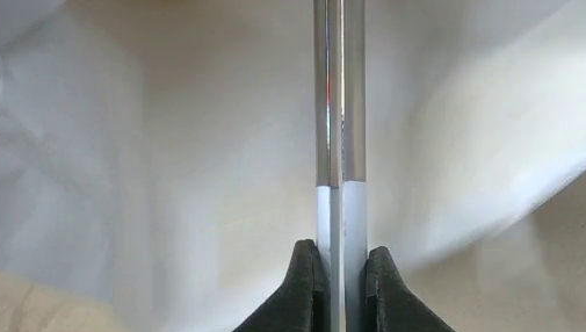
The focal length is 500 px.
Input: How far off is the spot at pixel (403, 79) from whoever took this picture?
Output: 22.9cm
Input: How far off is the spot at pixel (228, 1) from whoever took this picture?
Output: 27.2cm
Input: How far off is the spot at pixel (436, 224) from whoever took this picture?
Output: 21.6cm
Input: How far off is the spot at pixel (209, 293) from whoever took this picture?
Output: 26.8cm
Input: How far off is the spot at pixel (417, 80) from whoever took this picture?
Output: 22.7cm
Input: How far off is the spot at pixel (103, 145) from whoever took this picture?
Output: 28.7cm
